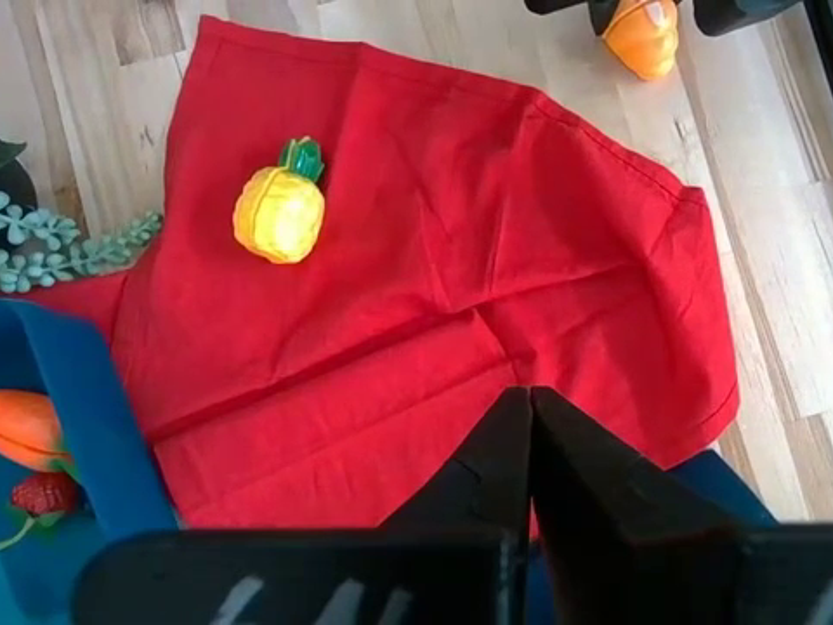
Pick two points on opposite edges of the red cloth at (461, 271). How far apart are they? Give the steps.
Real size ≈ 37.4 cm
Edge pixels: (120, 271), (721, 271)
Size in pixels = 721 - 120 = 601 px
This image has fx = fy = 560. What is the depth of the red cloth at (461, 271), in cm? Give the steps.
Distance from the camera = focal length · real size / size in pixels = 560 · 37.4 / 601 = 34.8 cm
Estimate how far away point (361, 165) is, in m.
0.360
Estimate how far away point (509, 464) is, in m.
0.072
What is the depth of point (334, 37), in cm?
36.9
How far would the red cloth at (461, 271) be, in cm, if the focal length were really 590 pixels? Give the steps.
Distance from the camera = focal length · real size / size in pixels = 590 · 37.4 / 601 = 36.7 cm
